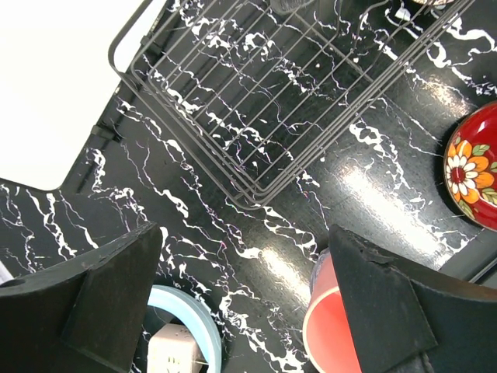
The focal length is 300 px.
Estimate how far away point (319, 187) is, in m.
0.40
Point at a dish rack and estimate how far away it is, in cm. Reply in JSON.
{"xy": [256, 88], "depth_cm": 41.7}
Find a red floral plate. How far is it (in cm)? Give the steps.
Position in the image: (470, 161)
Edge pixels: (470, 116), (470, 217)
Size in the image = 217 - 116 = 101 px
Real size ≈ 11.8 cm
Depth = focal length * real size / size in the image = 300 * 11.8 / 101 = 35.0 cm
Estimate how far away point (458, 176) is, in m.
0.36
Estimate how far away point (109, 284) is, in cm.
9.2
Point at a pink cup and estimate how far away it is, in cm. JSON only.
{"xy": [328, 343], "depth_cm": 25.3}
